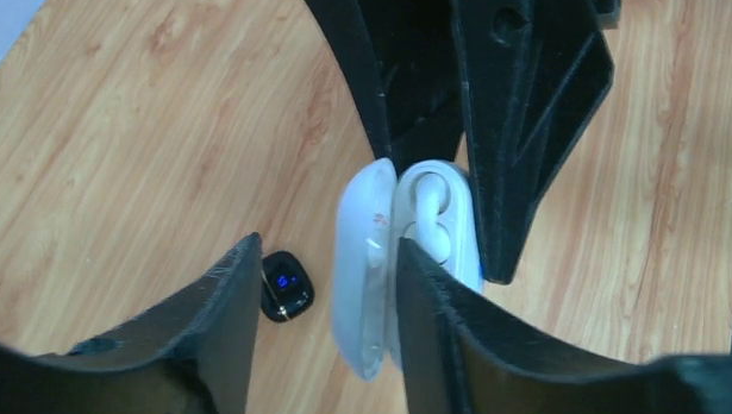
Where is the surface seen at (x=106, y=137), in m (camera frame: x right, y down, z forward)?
(-0.246, -0.066, 0.469)

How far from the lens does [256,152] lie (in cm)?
46.1

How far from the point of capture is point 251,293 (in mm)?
124

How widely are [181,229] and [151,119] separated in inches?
4.63

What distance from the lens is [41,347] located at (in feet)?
1.328

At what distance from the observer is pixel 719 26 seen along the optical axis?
49.8cm

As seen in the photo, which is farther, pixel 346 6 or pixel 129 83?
pixel 129 83

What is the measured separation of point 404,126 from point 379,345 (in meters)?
0.068

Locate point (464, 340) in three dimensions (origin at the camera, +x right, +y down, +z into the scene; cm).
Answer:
(1.5, 2.1, 8.1)

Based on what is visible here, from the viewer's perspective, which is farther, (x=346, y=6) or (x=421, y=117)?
(x=421, y=117)

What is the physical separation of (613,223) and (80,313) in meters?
0.446

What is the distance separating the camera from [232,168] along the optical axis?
17.96 inches

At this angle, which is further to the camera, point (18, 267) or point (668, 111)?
point (668, 111)

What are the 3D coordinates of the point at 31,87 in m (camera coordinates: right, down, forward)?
(-0.336, -0.120, 0.489)

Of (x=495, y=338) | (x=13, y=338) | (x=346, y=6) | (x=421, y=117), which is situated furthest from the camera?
(x=13, y=338)

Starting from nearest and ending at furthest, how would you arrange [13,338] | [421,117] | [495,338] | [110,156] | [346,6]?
[495,338]
[346,6]
[421,117]
[13,338]
[110,156]

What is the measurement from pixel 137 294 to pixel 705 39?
562 millimetres

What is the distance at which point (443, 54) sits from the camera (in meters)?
0.178

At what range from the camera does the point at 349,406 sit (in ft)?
1.276

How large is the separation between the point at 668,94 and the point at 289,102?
1.126 ft

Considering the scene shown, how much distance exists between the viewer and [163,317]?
0.088 meters

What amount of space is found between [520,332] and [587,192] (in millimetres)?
392

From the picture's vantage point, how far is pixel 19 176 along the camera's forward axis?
0.457 meters
